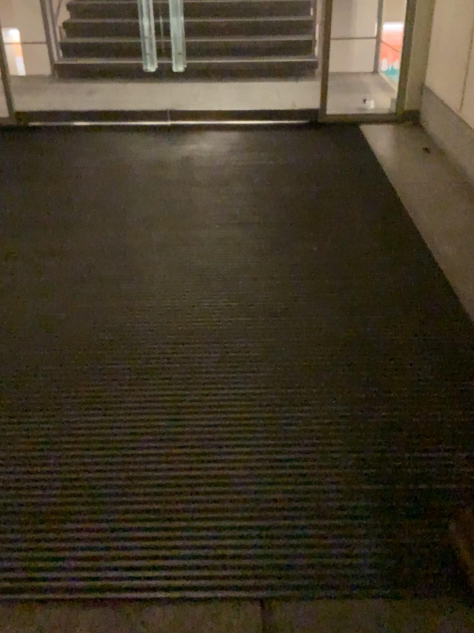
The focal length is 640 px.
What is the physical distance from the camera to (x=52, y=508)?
6.05 ft

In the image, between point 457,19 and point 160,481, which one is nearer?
point 160,481

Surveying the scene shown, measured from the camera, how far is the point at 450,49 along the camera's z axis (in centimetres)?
414

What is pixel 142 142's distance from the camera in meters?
4.83

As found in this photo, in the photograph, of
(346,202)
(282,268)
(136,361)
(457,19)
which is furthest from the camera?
(457,19)

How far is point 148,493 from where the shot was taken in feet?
6.20

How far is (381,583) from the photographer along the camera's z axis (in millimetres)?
1605

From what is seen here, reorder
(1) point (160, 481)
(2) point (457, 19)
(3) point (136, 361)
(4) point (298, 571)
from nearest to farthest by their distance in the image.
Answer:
1. (4) point (298, 571)
2. (1) point (160, 481)
3. (3) point (136, 361)
4. (2) point (457, 19)

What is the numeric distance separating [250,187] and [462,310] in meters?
1.72

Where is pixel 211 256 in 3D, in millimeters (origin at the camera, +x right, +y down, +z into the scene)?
(-128, -298, 3188)

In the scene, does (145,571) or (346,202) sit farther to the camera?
(346,202)

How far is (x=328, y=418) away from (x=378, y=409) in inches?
7.1

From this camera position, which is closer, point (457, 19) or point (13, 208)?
point (13, 208)

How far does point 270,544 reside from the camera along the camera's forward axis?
5.65 ft

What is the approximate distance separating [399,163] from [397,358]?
2289 mm

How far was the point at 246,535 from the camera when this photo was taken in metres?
1.75

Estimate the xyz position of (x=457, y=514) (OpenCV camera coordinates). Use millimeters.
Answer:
(597, 536, 1757)

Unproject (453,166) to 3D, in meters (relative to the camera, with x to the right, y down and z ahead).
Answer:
(1.43, -0.99, 4.18)

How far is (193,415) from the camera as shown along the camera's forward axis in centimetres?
217

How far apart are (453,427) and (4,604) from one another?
1.40m

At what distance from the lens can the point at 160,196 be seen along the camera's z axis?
153 inches

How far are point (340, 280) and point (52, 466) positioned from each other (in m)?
1.54

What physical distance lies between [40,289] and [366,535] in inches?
73.7
